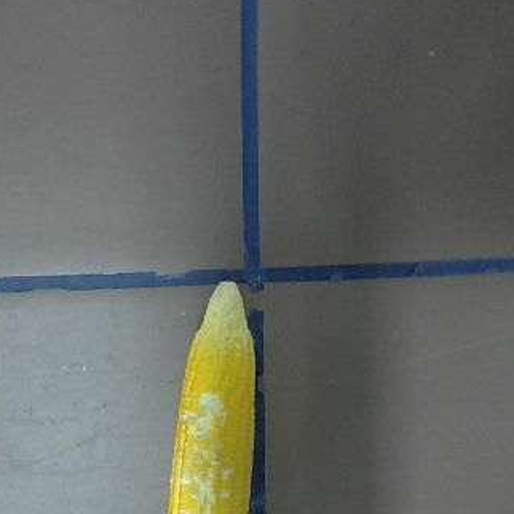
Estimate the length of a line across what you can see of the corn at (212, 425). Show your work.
Actual span ~ 4.5 cm
Endpoints: (177, 423), (252, 429)
Span in the image = sqrt((252 - 177)**2 + (429 - 423)**2) = 75 px
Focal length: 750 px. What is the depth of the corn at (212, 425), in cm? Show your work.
Distance = focal length * actual span / span in the image = 750 * 4.5 / 75 = 45.0 cm
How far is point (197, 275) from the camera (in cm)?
46.6
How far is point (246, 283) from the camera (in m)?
0.468
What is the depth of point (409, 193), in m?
0.454
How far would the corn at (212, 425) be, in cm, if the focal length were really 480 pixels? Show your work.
Distance = focal length * actual span / span in the image = 480 * 4.5 / 75 = 28.8 cm
